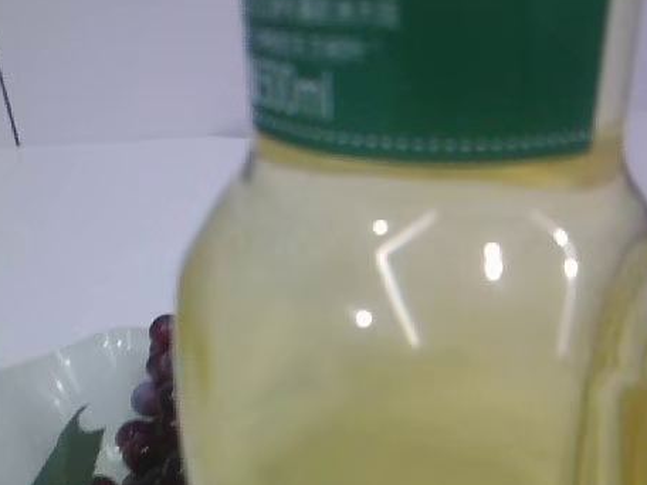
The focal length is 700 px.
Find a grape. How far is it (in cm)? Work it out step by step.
Position in the image: (145, 399)
Endpoints: (141, 383), (147, 416)
Size in pixels = sqrt((147 - 141)^2 + (416 - 383)^2) = 34 px
True size ≈ 1.7 cm
Distance = focal length * true size / size in pixels = 700 * 1.7 / 34 = 35.0 cm
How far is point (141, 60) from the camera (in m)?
0.813
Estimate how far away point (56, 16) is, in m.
0.774
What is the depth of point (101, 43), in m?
0.797
